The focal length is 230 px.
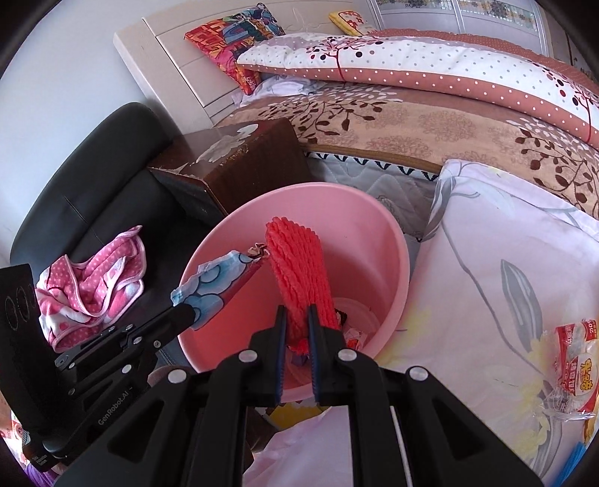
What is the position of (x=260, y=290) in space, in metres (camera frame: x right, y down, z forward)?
(-0.053, 0.051, 0.324)

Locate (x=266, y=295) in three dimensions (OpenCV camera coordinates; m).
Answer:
(-0.045, 0.059, 0.334)

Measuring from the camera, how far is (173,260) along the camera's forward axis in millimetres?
541

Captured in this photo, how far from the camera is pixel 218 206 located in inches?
12.92

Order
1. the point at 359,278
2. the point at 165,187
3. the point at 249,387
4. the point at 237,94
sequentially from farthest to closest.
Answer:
the point at 237,94, the point at 165,187, the point at 359,278, the point at 249,387

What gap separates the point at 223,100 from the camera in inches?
28.66

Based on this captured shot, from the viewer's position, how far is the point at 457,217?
19.3cm

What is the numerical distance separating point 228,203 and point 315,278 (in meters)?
0.236

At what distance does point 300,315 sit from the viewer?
11.2 centimetres

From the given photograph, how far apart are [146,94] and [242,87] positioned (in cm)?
37.7

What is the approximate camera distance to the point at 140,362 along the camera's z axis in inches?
3.88

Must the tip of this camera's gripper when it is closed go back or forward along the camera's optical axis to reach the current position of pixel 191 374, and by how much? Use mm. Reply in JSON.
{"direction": "back", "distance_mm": 64}

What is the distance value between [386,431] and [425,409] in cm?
1.6

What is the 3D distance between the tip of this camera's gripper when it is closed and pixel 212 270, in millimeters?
78

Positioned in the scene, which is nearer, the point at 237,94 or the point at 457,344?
the point at 457,344

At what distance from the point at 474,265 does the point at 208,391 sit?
8.53 inches

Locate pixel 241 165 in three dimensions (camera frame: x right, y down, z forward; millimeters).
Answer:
(-82, -130, 313)

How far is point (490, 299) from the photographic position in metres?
0.141

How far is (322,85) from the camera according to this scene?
55.2 centimetres

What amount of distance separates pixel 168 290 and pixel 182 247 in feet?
0.431

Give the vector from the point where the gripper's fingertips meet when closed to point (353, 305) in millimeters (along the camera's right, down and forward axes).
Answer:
(94, 50, 247)

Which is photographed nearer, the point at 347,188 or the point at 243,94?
the point at 347,188

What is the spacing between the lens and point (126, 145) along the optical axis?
1.717 ft

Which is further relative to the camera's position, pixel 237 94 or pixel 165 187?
pixel 237 94

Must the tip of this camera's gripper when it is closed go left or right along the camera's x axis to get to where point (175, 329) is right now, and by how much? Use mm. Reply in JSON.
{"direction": "left", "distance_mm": 85}

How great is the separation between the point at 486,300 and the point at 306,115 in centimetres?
48.6

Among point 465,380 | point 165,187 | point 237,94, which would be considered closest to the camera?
point 465,380
